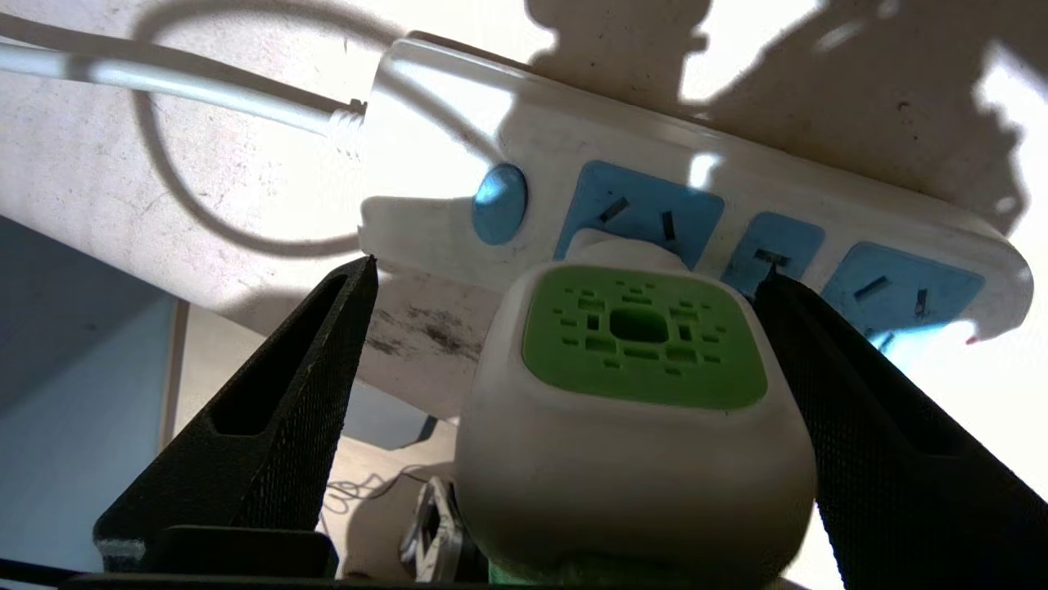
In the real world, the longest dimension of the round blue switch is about 0.02 meters.
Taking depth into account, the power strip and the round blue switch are 0.06 meters apart.
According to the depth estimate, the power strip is 0.13 meters from the camera.
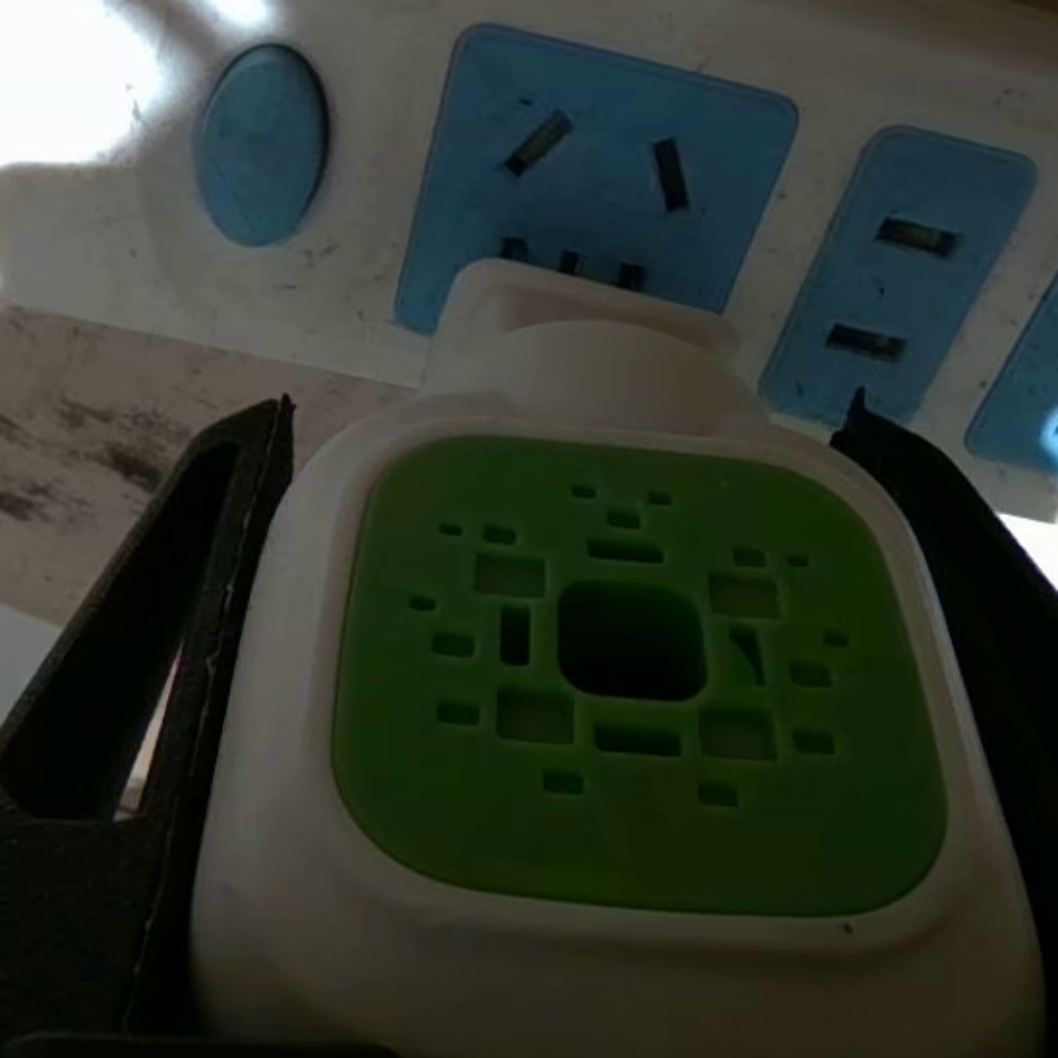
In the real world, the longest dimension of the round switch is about 0.02 meters.
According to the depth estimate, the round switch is 0.13 meters from the camera.
